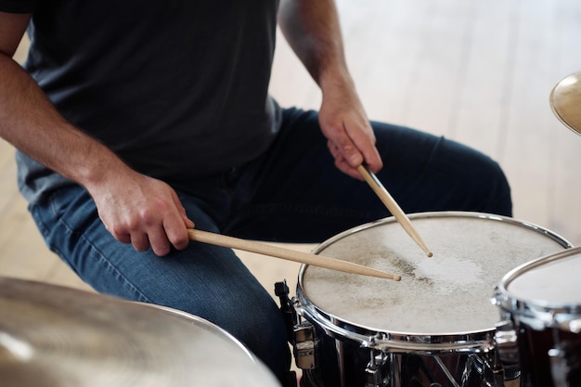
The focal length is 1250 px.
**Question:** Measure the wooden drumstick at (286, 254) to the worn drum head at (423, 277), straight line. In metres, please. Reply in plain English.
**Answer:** Estimated: 0.19 meters.

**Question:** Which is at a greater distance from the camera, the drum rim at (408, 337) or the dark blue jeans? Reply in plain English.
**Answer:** The dark blue jeans is the more distant one.

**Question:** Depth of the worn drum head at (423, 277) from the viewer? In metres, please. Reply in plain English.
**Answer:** Approximately 1.64 meters.

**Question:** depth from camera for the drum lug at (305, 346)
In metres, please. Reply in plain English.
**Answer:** Roughly 1.61 meters.

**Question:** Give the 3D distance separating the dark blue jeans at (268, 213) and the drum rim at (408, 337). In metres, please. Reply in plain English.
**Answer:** The distance is about 0.53 meters.

